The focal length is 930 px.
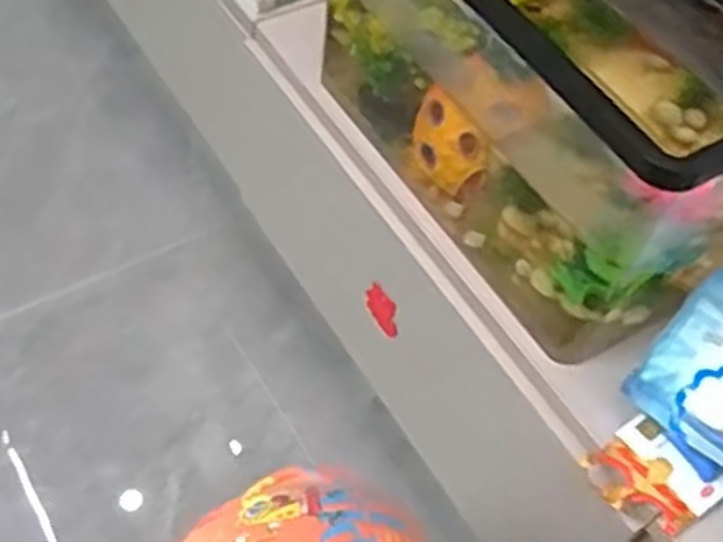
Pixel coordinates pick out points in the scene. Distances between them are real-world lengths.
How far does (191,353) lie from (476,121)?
469 mm

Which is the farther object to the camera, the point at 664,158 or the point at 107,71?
the point at 107,71

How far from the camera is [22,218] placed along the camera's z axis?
3.704 feet

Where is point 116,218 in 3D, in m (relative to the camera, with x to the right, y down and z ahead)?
(-0.306, -0.066, 1.140)

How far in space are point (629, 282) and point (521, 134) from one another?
151 millimetres

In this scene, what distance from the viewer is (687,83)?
76.9 cm

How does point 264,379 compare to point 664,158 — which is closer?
point 664,158

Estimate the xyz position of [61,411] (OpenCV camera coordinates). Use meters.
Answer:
(-0.315, 0.147, 0.952)

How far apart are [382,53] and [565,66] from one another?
0.685 feet

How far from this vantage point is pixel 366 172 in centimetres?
77.8

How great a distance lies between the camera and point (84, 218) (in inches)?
44.64

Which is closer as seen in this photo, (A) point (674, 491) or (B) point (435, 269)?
(A) point (674, 491)

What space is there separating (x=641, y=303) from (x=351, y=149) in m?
0.272

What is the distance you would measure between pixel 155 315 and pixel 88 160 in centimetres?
26.2

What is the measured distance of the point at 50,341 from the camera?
39.82 inches

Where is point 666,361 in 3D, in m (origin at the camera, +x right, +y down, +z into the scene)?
(0.194, 0.058, 0.607)

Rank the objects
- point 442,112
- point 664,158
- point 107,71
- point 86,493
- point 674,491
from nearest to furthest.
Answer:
point 664,158
point 674,491
point 442,112
point 86,493
point 107,71

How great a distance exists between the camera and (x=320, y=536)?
403 millimetres

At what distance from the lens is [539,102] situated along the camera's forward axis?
0.700 meters

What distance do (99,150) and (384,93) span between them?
58.3 centimetres

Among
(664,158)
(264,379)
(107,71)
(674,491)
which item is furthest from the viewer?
(107,71)

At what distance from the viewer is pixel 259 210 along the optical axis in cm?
106.5

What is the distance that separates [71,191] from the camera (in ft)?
3.789
